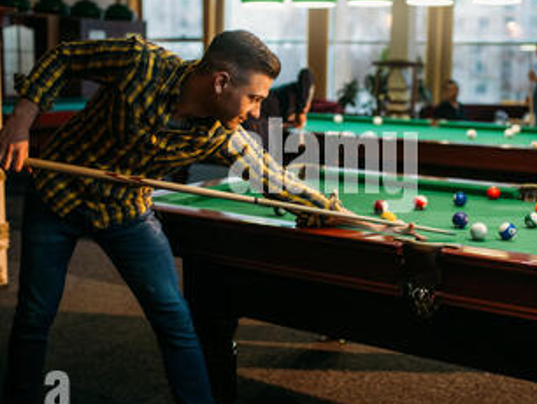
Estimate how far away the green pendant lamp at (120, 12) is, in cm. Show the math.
Opposite edges: (103, 14), (134, 15)
Actual size ≈ 35.3 cm
Size in pixels = √((134 − 103)² + (15 − 14)²) = 31 px
Focal length ≈ 690 px
Distance = focal length × actual size / size in pixels = 690 × 35.3 / 31 = 785.7 cm
